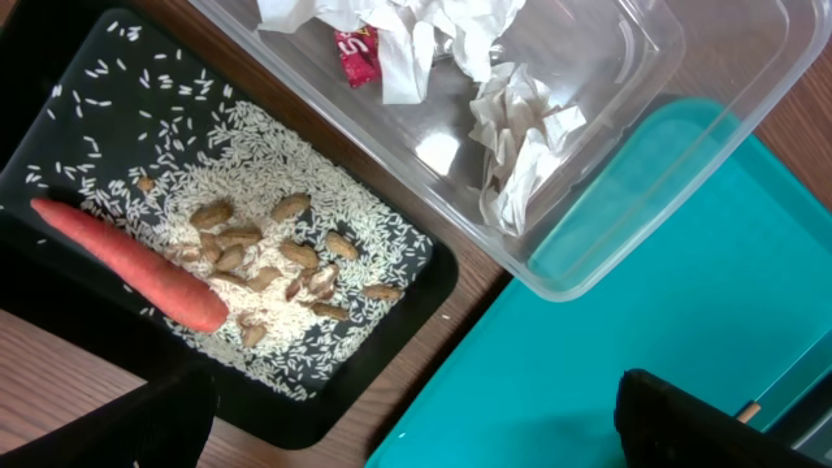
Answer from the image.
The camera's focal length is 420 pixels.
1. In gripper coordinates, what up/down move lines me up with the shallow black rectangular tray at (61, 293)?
Down: 81 millimeters
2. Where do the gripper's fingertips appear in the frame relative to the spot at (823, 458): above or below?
Above
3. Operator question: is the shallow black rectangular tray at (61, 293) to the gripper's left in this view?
Yes
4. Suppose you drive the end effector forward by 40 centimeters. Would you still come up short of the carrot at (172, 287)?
No
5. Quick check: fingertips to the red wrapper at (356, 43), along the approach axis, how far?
176 millimeters
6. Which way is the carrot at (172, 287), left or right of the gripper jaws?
Left
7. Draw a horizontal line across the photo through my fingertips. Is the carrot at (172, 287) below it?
No
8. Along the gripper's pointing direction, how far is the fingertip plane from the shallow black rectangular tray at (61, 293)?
156 millimeters
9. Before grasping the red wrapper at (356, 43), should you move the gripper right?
No
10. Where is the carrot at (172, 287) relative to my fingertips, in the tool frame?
Left: 156 millimeters, then down: 76 millimeters, then forward: 155 millimeters
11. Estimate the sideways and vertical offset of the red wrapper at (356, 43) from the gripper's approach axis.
Left: 32 millimeters, then up: 65 millimeters
